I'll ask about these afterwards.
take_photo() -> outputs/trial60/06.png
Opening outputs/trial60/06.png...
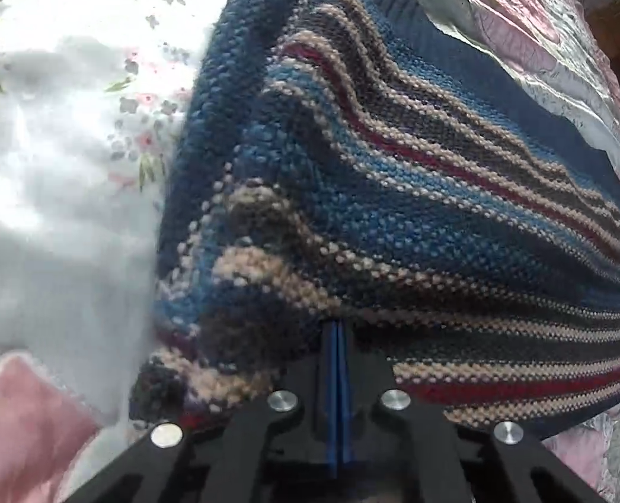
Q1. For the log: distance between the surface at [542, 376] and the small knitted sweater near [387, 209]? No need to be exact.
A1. 13 centimeters

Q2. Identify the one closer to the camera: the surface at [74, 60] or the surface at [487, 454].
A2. the surface at [487, 454]

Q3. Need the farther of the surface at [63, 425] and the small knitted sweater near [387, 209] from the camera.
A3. the small knitted sweater near [387, 209]

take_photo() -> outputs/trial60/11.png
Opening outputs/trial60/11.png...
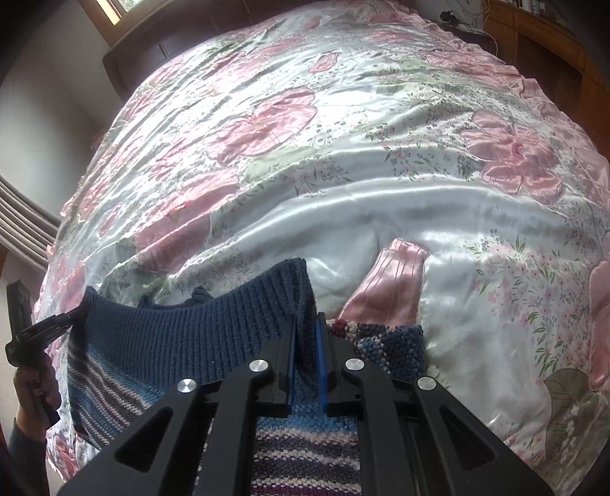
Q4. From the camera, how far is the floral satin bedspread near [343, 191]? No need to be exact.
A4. 21 centimeters

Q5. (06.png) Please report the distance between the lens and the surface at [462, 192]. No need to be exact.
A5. 15 centimeters

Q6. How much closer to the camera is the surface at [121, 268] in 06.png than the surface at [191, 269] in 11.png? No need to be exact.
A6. 17 centimeters

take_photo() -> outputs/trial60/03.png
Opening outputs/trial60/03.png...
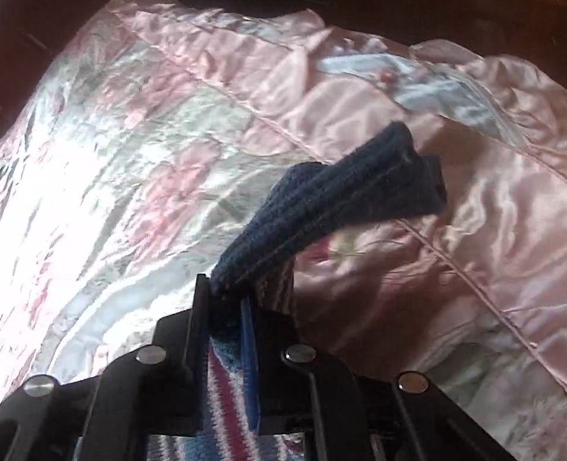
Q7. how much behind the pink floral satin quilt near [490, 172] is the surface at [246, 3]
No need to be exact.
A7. 103 centimeters

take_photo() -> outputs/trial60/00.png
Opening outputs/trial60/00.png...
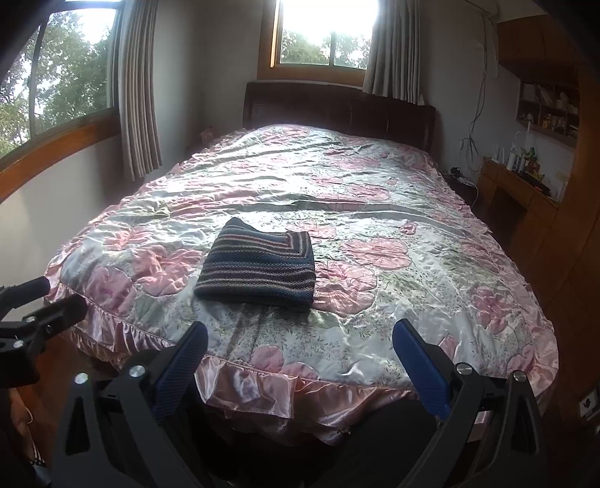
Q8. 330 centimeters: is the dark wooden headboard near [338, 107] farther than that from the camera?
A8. no

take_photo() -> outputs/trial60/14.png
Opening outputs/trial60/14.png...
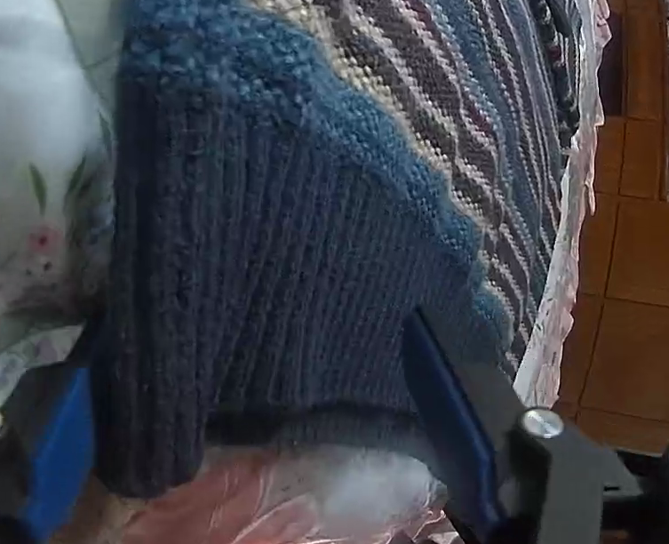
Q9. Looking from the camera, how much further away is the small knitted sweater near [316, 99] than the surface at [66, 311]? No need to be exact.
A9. 3 centimeters

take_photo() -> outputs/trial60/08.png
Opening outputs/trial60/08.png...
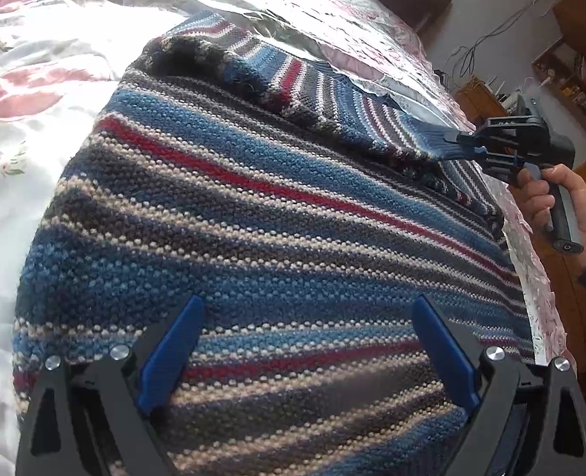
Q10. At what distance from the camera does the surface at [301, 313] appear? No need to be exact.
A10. 13 centimeters

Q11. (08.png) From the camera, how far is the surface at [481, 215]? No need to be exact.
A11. 33 centimeters

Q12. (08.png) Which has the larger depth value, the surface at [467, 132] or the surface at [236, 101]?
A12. the surface at [467, 132]

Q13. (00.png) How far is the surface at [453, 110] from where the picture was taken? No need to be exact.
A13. 154 centimeters

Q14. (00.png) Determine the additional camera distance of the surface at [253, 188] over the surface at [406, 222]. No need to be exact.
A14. 15 centimeters

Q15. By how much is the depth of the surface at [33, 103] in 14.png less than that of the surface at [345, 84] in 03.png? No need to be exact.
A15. 26 centimeters

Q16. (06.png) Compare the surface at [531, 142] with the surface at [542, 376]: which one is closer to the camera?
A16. the surface at [542, 376]

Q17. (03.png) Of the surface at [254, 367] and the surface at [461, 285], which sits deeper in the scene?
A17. the surface at [461, 285]

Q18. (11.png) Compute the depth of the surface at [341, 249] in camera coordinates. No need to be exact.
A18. 19 centimeters

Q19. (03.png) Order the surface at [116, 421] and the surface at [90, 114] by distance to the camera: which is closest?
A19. the surface at [116, 421]

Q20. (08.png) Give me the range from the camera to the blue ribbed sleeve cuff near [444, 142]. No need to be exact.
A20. 31 centimeters

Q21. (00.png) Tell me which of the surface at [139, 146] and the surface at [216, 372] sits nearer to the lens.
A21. the surface at [216, 372]

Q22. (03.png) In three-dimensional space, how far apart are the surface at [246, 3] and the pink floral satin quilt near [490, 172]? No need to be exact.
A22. 136 centimeters

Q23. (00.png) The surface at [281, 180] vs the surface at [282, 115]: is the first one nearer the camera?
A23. yes

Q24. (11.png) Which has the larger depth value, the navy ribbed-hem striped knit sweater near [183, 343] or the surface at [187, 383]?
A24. the navy ribbed-hem striped knit sweater near [183, 343]

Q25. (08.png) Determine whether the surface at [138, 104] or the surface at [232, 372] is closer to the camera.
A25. the surface at [232, 372]

